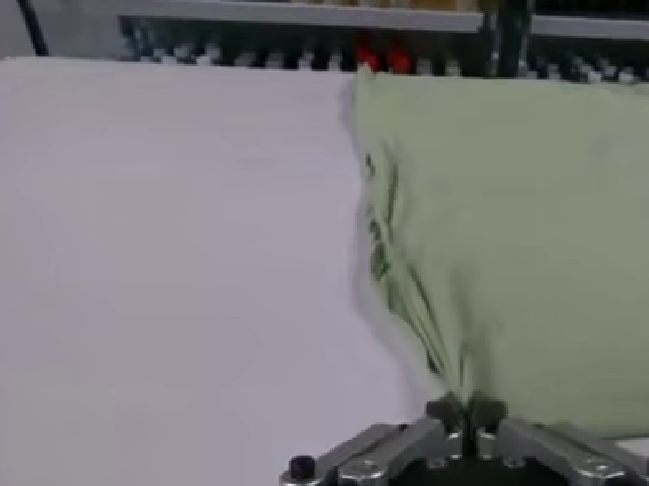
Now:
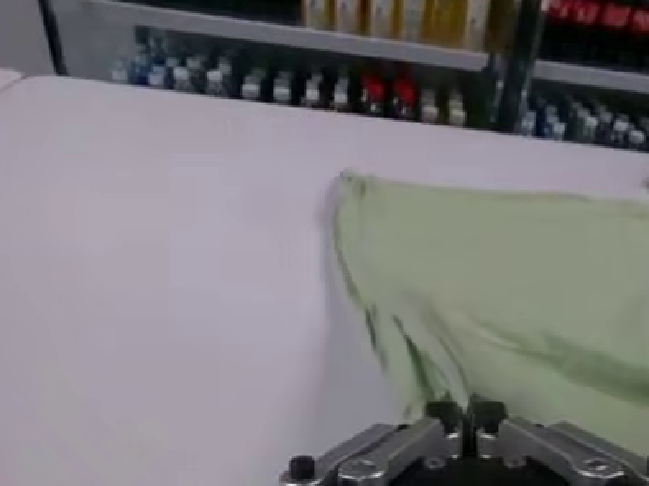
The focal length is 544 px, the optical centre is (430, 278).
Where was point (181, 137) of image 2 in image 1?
[167, 107]
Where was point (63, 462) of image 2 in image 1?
[53, 441]
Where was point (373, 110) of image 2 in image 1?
hidden
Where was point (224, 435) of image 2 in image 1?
[230, 402]
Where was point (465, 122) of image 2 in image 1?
hidden
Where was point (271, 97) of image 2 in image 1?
hidden
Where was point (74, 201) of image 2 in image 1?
[57, 177]
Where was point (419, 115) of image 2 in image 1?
hidden
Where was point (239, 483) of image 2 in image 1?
[249, 451]
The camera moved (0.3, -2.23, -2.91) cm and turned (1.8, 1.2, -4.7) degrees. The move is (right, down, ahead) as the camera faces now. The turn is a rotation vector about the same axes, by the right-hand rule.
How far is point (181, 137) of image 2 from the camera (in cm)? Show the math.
In image 1: (167, 107)
Lens distortion: small
With the camera's turn undone = (167, 107) rotated by (-1.8, -1.2, 4.7) degrees = (170, 103)
Disparity in y = 103 - 137 = -34 px
Pixels from centre = 103 - 278 = -175 px
Depth = (focal length * move down - pixels from centre * move ahead) / disparity = (544 * (-2.23) - (-175) * (-2.91)) / (-34) = (-1213.12 - 509.25) / (-34) = -1722.37 / (-34) = 50.7 cm
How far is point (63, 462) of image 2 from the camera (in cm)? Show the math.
In image 1: (53, 441)
Lens distortion: small
With the camera's turn undone = (53, 441) rotated by (-1.8, -1.2, 4.7) degrees = (19, 430)
Disparity in x = 19 - 63 = -44 px
Pixels from centre = 19 - 430 = -411 px
Depth = (focal length * move right - pixels from centre * move ahead) / disparity = (544 * 0.3 - (-411) * (-2.91)) / (-44) = (163.2 - 1196.01) / (-44) = -1032.81 / (-44) = 23.5 cm
